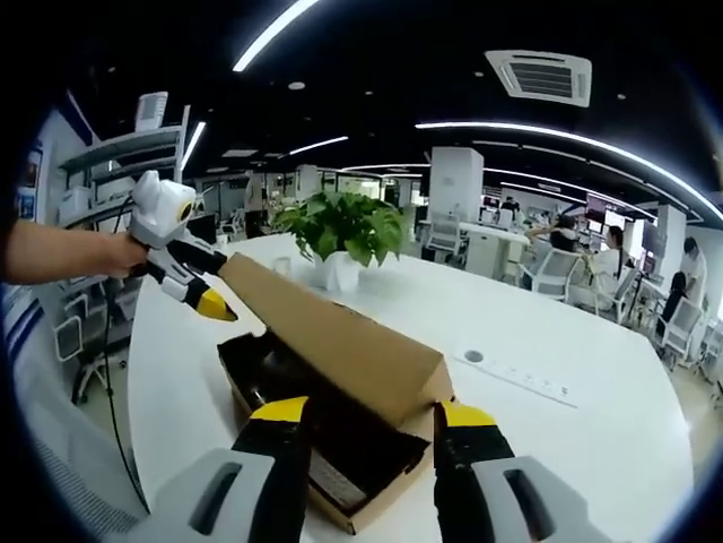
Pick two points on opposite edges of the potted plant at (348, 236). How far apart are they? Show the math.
Physical size ≈ 24.1 cm
Edge pixels: (319, 192), (368, 264)
Apparent size = √((368 - 319)² + (264 - 192)²) = 87 px
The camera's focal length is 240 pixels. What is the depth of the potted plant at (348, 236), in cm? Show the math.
Depth = focal length · physical size / apparent size = 240 · 24.1 / 87 = 66.5 cm
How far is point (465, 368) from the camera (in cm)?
40.9
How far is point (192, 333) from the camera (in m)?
0.44
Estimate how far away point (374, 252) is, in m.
0.69
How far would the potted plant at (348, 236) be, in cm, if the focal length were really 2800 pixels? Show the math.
Depth = focal length · physical size / apparent size = 2800 · 24.1 / 87 = 775.6 cm
